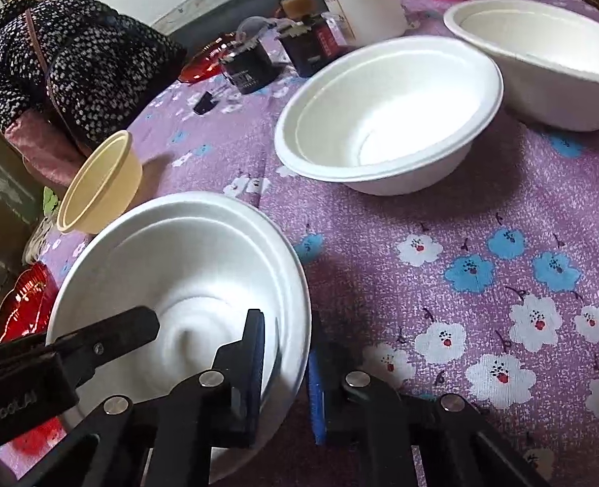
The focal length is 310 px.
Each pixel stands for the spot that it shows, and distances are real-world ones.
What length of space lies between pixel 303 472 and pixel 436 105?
207 millimetres

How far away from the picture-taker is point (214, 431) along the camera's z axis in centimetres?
6.6

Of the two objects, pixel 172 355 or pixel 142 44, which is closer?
pixel 172 355

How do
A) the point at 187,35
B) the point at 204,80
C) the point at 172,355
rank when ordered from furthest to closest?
the point at 187,35 > the point at 204,80 > the point at 172,355

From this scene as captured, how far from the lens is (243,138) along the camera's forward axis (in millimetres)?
276

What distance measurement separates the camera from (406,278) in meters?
0.134

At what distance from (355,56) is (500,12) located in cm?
13.5

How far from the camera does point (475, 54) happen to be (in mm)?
127

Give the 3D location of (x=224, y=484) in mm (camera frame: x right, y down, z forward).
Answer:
(-31, 107, 104)

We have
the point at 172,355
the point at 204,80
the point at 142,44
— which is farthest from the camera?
the point at 142,44

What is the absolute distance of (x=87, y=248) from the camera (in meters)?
0.142

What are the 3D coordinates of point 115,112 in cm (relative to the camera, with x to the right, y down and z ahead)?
(-44.0, -31.8, 61.3)

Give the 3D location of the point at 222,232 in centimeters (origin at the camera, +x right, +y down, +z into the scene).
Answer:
(-3.6, -0.5, 14.2)

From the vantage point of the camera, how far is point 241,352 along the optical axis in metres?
0.093

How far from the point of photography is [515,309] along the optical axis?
0.336 feet

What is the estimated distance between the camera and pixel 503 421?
3.18 inches

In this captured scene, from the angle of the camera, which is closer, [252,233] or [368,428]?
[368,428]

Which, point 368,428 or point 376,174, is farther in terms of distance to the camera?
point 376,174

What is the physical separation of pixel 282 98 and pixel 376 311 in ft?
0.821

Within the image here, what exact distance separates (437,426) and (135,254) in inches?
6.28

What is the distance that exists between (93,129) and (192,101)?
357 millimetres

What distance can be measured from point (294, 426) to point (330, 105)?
0.188 metres

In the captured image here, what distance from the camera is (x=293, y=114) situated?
0.185m
